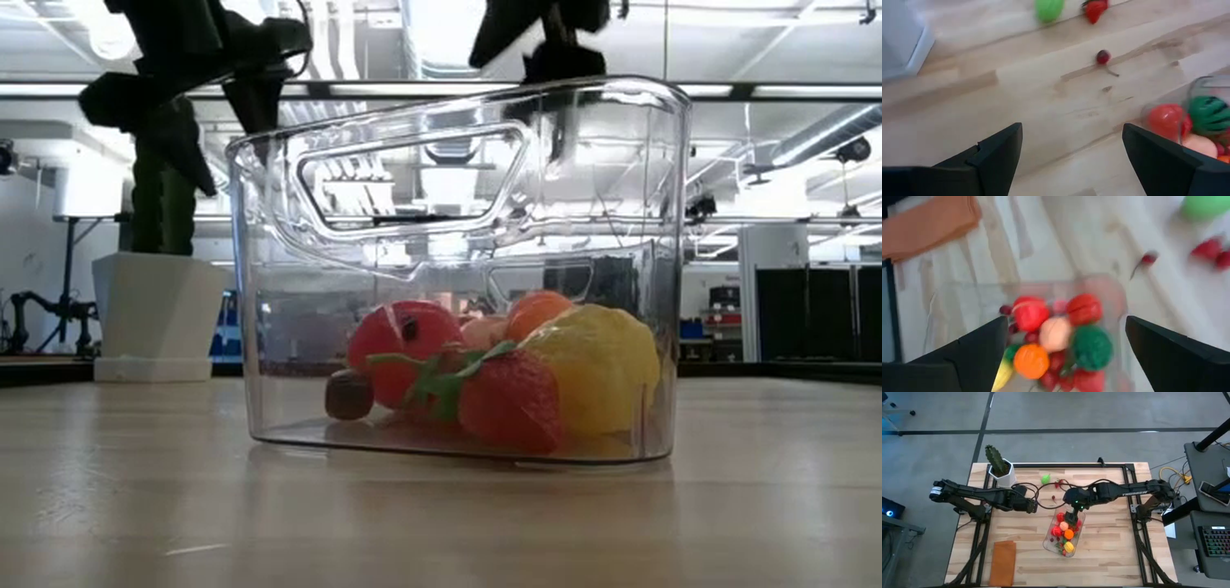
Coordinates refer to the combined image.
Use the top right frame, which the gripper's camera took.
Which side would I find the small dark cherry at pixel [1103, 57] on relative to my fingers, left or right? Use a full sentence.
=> The side of the gripper that the small dark cherry at pixel [1103, 57] is on is the right.
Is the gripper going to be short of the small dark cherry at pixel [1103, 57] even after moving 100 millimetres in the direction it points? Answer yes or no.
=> yes
